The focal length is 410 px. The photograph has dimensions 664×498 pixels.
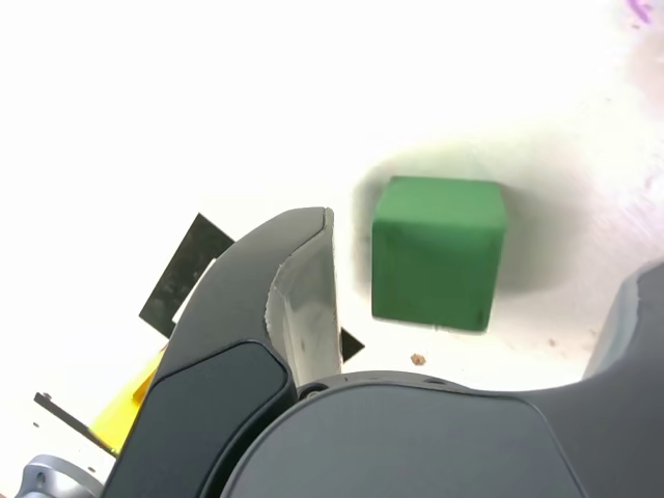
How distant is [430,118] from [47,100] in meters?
0.180

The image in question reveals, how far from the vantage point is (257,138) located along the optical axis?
0.170 m

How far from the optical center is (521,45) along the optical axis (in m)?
0.127

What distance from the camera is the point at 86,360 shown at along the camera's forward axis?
29.4 cm

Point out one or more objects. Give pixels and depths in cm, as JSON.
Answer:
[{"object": "yellow cube", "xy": [130, 399], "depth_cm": 14.8}, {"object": "green cube", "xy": [438, 252], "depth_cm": 12.6}]

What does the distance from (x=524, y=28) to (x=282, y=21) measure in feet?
0.267

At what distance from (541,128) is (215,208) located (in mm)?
140

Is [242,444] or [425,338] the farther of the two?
[425,338]

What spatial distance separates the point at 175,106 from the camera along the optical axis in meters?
0.174

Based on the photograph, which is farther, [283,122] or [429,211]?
[283,122]

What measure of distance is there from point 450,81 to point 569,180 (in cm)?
5.4

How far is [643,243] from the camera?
0.474ft

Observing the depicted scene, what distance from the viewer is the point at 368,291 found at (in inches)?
7.49

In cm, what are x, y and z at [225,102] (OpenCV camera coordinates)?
(-4.3, -6.1, 16.6)

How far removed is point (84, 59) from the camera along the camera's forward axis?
6.96 inches

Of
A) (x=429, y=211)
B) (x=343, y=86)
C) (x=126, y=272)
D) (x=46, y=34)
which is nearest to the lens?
(x=429, y=211)

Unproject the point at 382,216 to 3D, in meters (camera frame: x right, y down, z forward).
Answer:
(0.017, -0.011, 0.129)

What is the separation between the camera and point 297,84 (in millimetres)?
154
